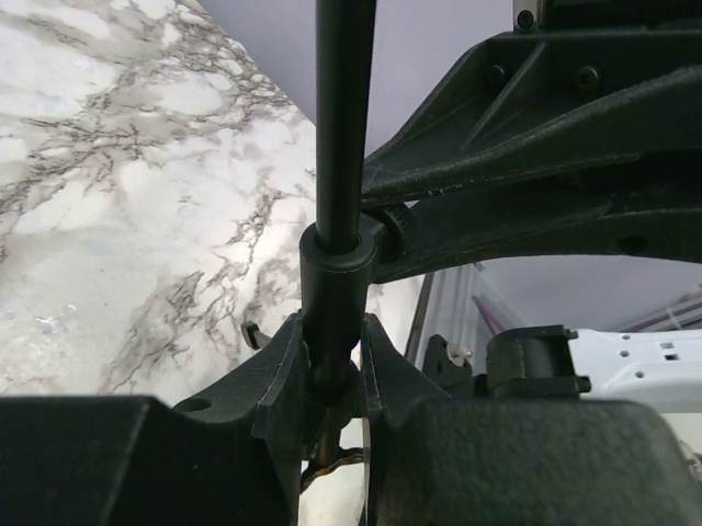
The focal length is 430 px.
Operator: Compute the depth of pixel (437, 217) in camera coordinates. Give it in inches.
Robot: 5.1 inches
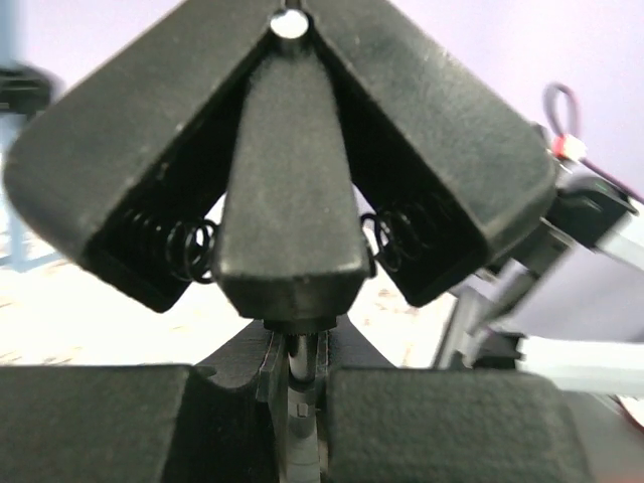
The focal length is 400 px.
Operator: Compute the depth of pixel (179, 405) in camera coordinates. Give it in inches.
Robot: 1.4 inches
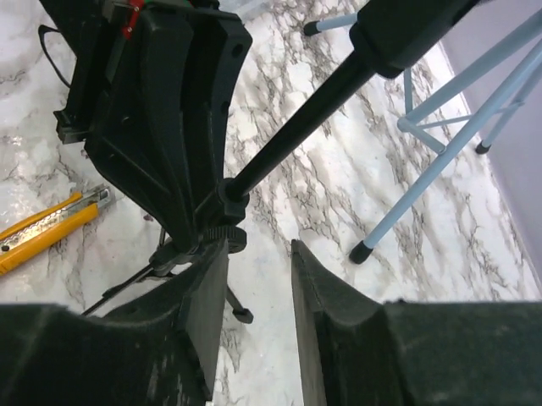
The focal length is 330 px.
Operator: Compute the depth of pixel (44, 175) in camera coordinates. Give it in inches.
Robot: 12.1 inches
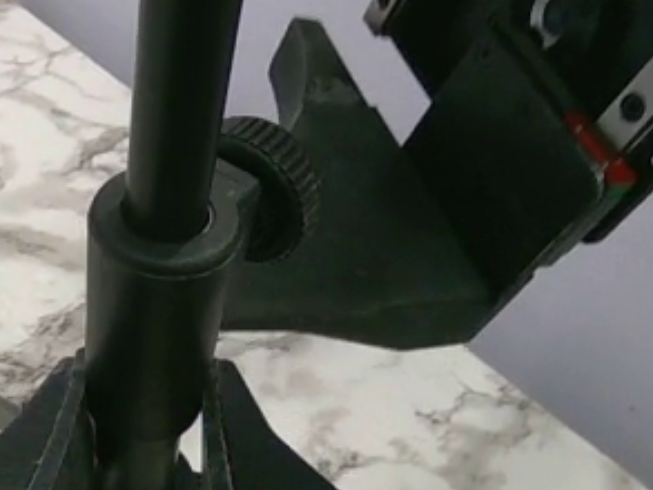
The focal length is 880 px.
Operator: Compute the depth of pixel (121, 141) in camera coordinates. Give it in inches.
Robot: 24.3 inches
